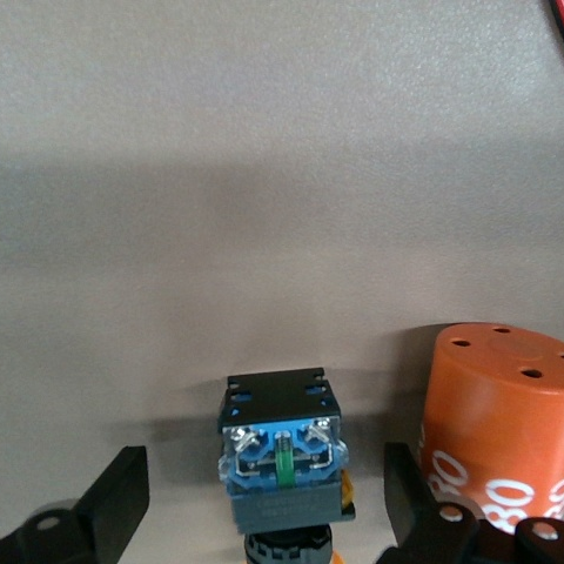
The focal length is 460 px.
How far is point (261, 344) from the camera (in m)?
0.15
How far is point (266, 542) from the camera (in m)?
0.14
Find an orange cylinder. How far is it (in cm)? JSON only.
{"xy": [512, 393], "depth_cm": 11.5}
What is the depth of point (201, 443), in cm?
15.6
